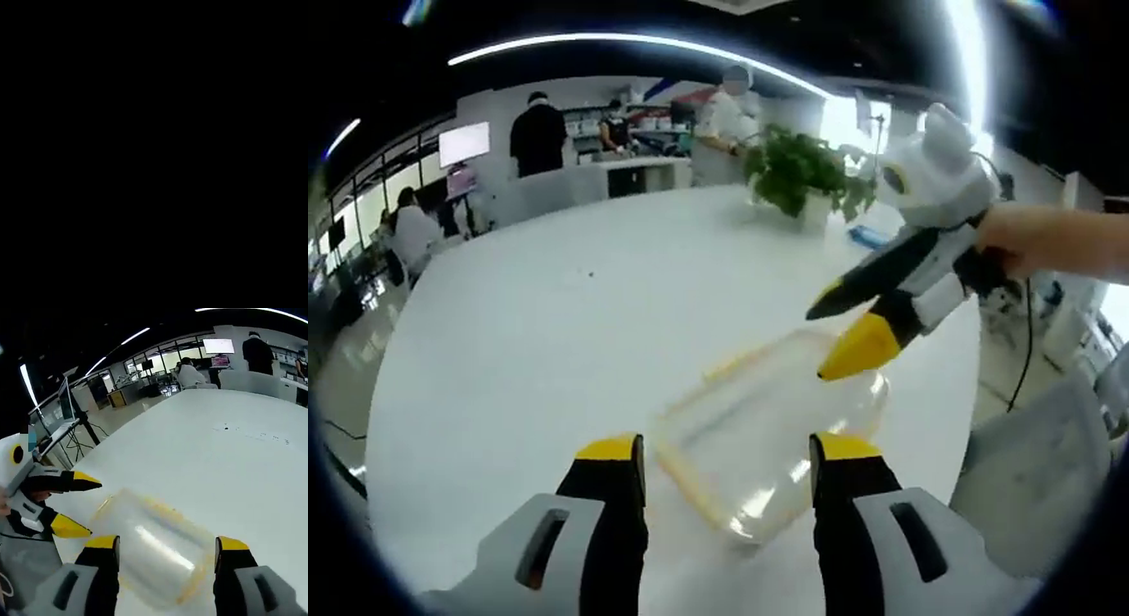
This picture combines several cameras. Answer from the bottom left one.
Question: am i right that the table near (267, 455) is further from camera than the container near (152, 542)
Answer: yes

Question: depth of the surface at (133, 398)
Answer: 410.0 centimetres

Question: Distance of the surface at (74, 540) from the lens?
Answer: 23.7 centimetres

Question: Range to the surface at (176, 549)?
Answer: 17.6 centimetres

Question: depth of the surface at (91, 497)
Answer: 33.1 centimetres

